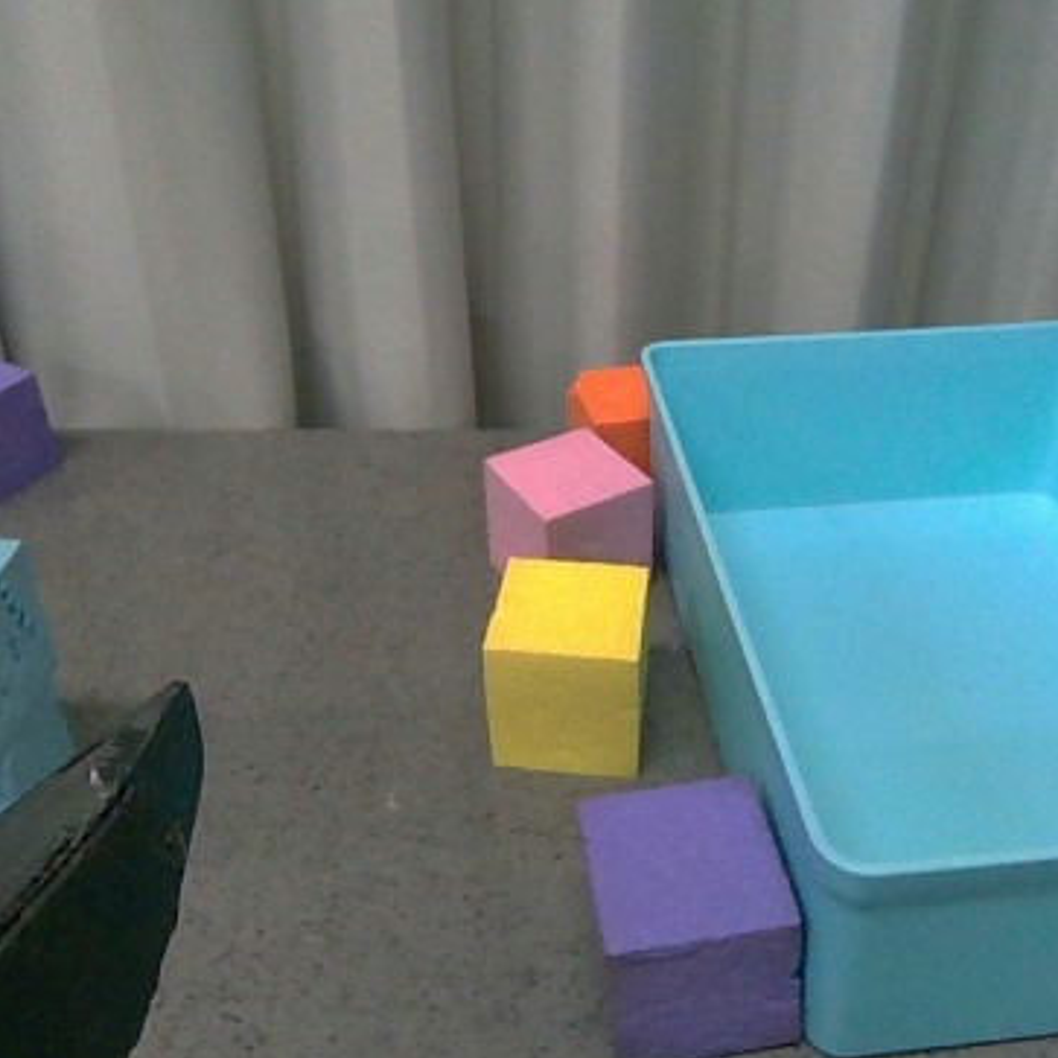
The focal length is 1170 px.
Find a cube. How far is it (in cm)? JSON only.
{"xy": [695, 904], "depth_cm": 34.1}
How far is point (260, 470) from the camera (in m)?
0.68
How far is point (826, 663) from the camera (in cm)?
51.9
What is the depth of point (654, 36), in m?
0.62
